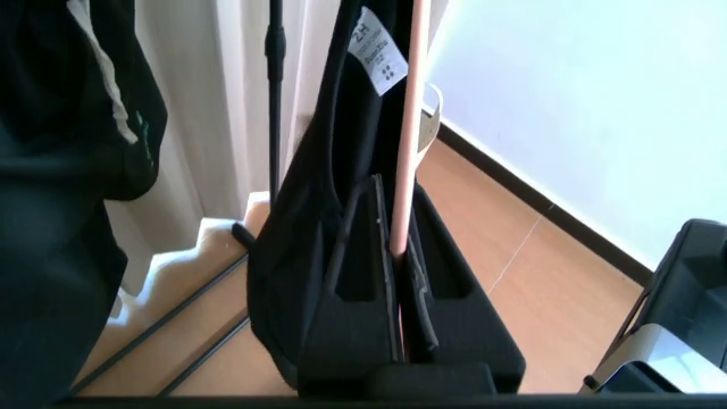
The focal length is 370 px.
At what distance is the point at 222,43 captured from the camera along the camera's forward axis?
0.736 m

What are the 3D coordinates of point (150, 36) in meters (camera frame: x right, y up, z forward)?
(-0.380, 0.305, 0.668)

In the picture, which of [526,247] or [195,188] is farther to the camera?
[526,247]

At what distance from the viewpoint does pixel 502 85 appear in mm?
1429

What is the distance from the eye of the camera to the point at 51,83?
1.099ft

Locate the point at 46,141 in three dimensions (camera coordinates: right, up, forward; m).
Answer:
(-0.281, 0.057, 0.329)

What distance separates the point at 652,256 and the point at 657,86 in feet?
2.153

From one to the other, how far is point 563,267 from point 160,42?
4.935ft

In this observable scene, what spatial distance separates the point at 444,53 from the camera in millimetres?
1523

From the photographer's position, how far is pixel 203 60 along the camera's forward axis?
0.747m

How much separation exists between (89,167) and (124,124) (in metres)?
0.079

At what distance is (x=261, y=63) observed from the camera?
2.980 feet

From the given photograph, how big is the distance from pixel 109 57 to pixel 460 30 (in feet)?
4.398

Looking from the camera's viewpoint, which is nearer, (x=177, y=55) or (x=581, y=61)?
(x=177, y=55)

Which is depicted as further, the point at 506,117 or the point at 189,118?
the point at 506,117

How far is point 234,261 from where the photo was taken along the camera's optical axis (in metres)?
1.223

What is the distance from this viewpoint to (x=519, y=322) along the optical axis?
50.21 inches

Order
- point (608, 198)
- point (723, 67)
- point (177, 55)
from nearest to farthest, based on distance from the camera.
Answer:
point (177, 55) → point (723, 67) → point (608, 198)

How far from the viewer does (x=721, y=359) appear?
34.2 centimetres

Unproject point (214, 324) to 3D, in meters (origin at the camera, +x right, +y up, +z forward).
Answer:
(-0.431, -0.355, 1.093)

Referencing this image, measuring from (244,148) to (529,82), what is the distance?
1.038 meters

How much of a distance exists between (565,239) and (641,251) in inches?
10.29

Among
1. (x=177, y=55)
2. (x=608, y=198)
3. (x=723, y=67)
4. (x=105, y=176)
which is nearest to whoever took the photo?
(x=105, y=176)
